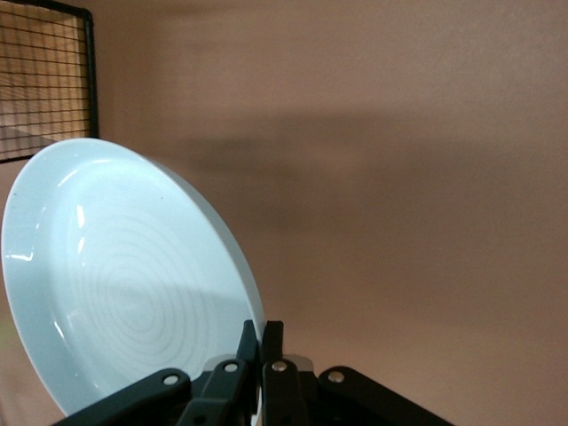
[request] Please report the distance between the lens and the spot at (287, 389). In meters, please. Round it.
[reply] I'd say 0.10 m.
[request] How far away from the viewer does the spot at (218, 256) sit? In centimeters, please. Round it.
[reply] 16 cm.
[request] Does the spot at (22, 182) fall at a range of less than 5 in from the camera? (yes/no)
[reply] No.
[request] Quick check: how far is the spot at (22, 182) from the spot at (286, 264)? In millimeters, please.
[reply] The distance is about 289 mm.
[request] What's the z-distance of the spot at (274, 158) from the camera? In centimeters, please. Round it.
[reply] Estimated at 38 cm.
